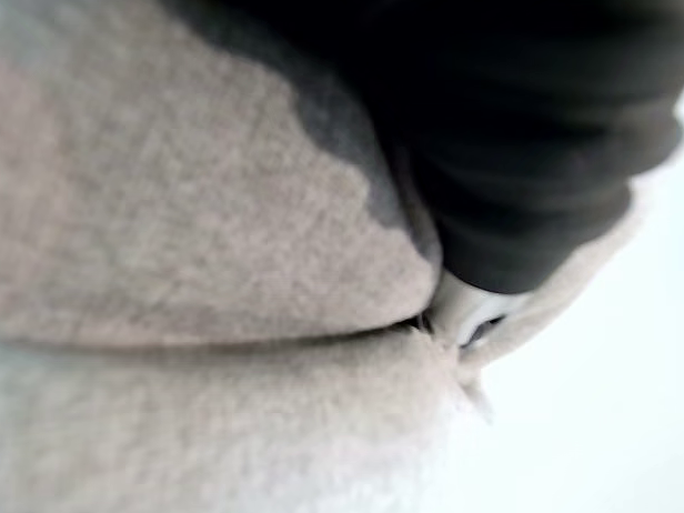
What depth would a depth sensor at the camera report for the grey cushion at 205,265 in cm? 5.7
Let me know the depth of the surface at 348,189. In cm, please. 6.3
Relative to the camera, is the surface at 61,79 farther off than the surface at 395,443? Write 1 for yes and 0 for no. 0
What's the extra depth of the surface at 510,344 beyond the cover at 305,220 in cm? 3.4
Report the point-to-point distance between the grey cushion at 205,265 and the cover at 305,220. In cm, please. 1.9
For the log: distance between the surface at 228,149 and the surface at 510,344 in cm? 8.9
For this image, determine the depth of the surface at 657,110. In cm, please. 4.9
